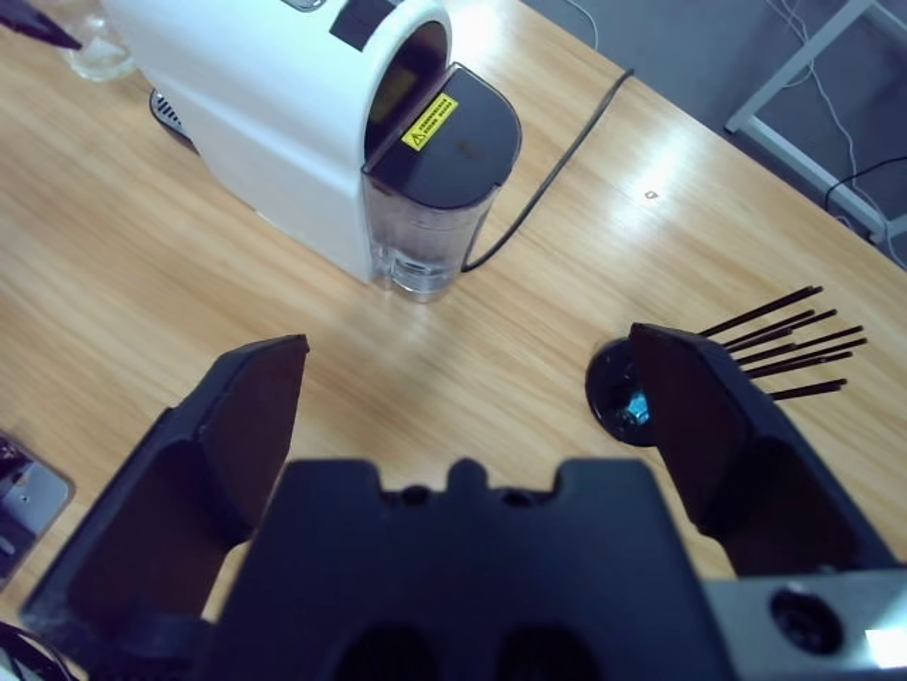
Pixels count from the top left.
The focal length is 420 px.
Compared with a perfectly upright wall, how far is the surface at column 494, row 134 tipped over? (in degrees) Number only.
89
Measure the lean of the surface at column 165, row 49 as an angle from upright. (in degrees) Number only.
2
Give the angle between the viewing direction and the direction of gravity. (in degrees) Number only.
18
